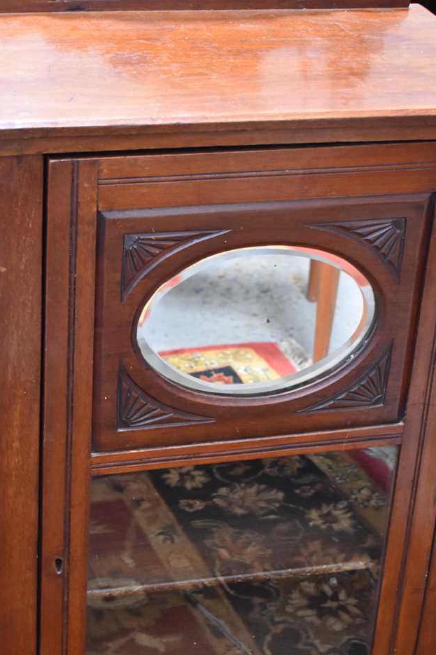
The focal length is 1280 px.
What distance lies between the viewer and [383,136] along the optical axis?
1.23m

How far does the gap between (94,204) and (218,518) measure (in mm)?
431

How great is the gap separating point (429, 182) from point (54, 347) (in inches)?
15.7

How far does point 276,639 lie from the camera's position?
151 cm

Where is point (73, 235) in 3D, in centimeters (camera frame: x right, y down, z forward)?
(-13, -8, 118)

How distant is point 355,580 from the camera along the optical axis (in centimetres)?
147

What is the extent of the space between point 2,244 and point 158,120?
179 millimetres

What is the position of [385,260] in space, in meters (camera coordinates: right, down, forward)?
(0.17, -0.07, 1.29)

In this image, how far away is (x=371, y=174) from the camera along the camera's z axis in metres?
1.24

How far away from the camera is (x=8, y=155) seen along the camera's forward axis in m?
1.12

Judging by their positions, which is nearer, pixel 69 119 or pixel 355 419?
pixel 69 119

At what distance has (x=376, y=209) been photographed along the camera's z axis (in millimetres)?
1259

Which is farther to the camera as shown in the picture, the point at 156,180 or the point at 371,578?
the point at 371,578

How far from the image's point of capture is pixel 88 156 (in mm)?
1155

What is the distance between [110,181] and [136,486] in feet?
1.13

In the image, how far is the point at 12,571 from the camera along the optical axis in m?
1.31

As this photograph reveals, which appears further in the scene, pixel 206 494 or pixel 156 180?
pixel 206 494

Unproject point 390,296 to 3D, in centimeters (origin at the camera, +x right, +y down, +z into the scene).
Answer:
(17, -3, 130)

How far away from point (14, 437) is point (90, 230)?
0.73 ft

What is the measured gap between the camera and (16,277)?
1.18 m

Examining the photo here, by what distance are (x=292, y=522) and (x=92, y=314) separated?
0.38 metres
